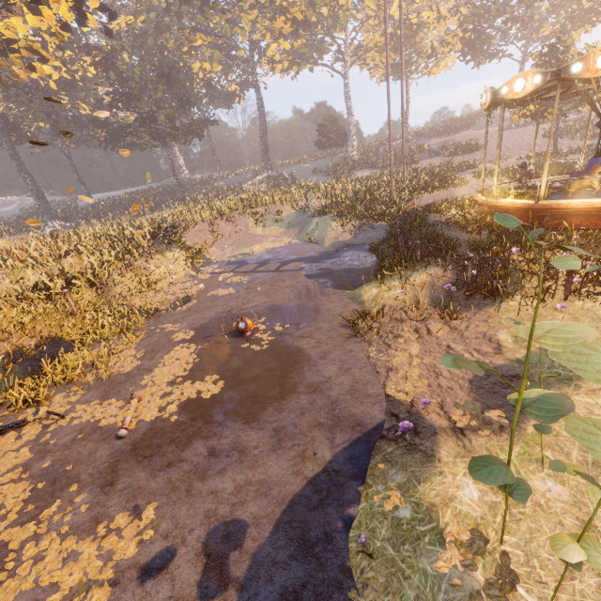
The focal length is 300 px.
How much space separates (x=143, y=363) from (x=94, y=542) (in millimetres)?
4503

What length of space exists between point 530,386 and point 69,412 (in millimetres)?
8404

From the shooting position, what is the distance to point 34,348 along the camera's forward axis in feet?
27.8

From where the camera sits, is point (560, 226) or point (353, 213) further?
point (353, 213)

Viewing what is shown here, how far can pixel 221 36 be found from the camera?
117ft

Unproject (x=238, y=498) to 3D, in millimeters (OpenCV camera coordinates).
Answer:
(-863, 2731, 4152)

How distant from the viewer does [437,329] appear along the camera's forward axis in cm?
680

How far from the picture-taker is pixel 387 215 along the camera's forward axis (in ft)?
55.3

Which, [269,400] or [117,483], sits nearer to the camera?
[117,483]

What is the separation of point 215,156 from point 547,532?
65.2m

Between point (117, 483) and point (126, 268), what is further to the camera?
point (126, 268)

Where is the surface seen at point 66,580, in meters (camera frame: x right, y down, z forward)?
(-2.75, 3.29, 3.53)

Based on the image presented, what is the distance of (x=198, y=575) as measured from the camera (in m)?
3.40

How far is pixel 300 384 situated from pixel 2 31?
88.2 ft

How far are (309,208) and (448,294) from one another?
45.4 feet

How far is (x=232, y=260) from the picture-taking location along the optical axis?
16.6 meters

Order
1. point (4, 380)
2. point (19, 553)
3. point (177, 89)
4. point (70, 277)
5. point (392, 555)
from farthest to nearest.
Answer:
point (177, 89) > point (70, 277) > point (4, 380) > point (19, 553) > point (392, 555)

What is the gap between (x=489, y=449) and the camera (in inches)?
161

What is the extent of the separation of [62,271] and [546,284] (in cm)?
1659

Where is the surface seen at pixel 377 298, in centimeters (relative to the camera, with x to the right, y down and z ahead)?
(229, -7, 887)

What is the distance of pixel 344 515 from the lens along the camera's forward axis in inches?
147

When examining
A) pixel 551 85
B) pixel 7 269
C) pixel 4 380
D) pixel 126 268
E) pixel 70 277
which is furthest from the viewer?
pixel 7 269

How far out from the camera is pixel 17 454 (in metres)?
5.57
